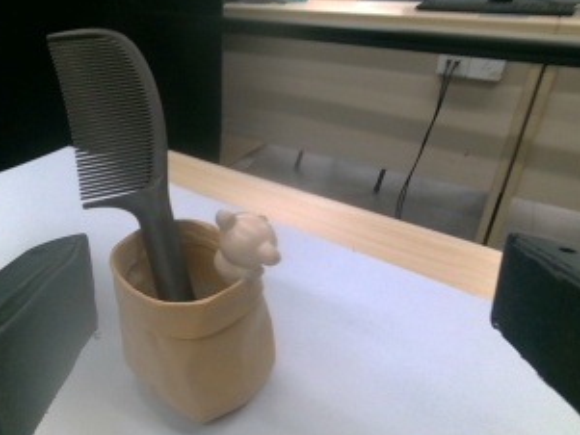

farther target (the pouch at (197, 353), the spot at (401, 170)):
the spot at (401, 170)
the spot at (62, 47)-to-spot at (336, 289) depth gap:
8 cm
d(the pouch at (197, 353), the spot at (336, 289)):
14 cm
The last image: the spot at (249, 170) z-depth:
212 cm
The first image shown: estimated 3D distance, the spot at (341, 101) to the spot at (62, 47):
134 cm
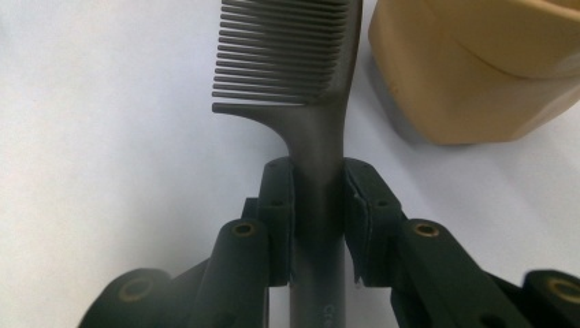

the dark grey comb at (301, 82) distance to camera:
9 cm
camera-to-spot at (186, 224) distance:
14 cm
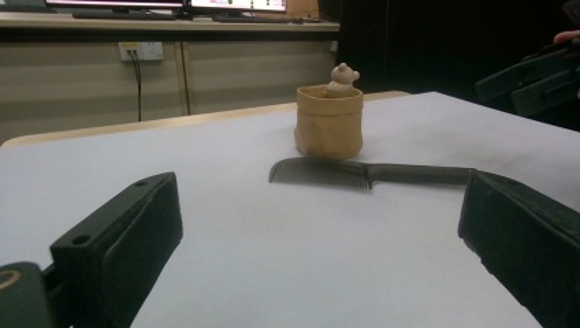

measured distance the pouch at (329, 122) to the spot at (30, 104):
141 cm
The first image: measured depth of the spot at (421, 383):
24 cm
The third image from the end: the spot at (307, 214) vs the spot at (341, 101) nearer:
the spot at (307, 214)
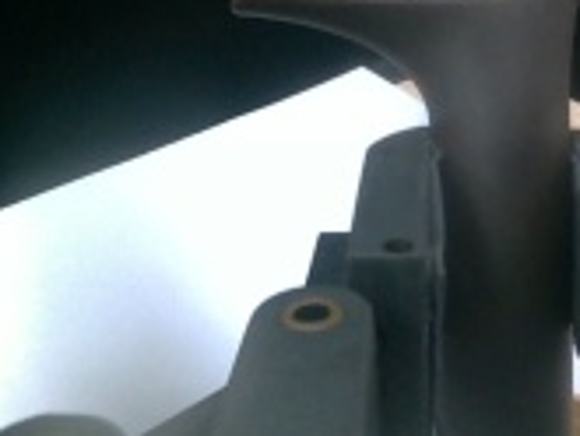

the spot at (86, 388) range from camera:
35 cm
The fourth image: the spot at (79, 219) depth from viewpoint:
46 cm
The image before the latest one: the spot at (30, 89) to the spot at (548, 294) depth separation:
111 cm
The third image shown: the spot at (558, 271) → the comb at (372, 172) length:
26 cm
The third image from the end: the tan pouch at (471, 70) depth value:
8 cm
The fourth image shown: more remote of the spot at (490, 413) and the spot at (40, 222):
the spot at (40, 222)
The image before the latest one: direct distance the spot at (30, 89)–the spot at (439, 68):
158 cm
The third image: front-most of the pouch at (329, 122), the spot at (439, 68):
the pouch at (329, 122)
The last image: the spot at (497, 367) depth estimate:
10 cm
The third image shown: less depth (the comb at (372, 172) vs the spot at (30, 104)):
the comb at (372, 172)
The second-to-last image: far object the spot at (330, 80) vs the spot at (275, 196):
the spot at (330, 80)
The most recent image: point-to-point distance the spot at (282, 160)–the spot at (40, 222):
14 cm
